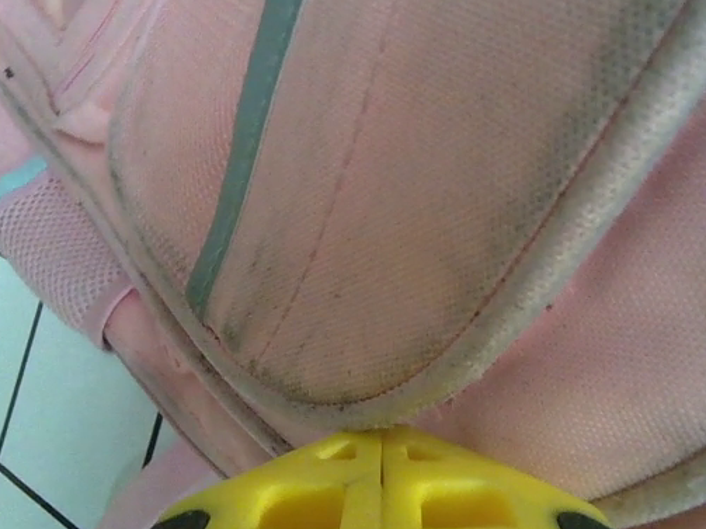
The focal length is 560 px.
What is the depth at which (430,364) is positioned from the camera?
0.083m

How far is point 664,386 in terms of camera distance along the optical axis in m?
0.071

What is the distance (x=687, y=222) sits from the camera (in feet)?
0.226

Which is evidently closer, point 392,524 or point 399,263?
point 392,524

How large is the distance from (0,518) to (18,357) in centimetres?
7.9

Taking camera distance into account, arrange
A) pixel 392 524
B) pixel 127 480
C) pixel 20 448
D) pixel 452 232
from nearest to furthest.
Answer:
pixel 392 524, pixel 452 232, pixel 127 480, pixel 20 448

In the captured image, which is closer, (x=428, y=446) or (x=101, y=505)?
(x=428, y=446)

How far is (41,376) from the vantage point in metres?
0.279

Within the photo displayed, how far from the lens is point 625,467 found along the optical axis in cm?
7.4

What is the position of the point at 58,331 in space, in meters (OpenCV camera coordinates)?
(-0.145, 0.033, 0.277)

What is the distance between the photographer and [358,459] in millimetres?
79

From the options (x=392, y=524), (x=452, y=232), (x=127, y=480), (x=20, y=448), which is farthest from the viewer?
(x=20, y=448)

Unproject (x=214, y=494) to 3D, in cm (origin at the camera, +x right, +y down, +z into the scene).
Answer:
(-1.7, 2.8, 6.9)

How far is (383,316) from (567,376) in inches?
1.14

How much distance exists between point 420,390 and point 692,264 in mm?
41

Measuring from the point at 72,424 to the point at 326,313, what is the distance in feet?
0.720

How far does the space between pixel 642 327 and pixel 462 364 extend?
24mm

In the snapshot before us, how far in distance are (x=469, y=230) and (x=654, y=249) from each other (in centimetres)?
2.5

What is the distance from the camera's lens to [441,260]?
0.083 meters

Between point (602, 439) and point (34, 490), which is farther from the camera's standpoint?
point (34, 490)

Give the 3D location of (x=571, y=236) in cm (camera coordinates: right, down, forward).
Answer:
(2.8, -0.4, 7.0)

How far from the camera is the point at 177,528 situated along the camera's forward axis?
63mm

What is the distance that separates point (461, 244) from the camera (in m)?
0.081
